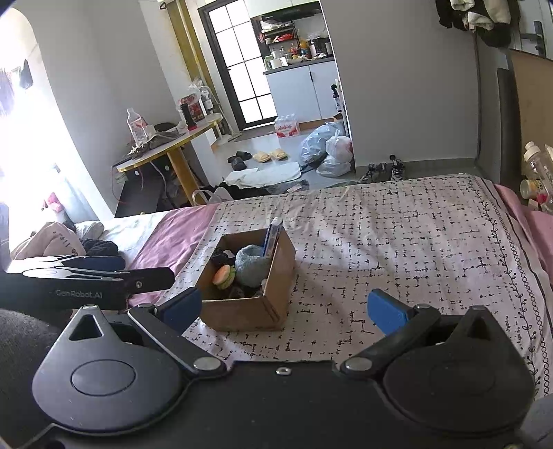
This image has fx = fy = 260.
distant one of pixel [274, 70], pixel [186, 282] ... Pixel [274, 70].
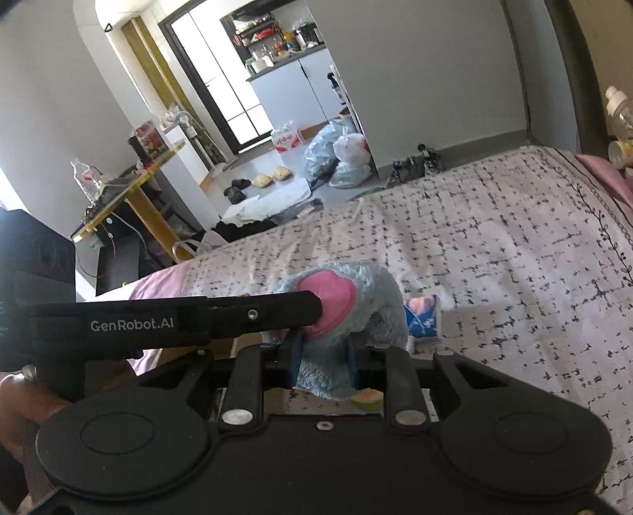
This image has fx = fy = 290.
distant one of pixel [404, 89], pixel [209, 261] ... Pixel [404, 89].
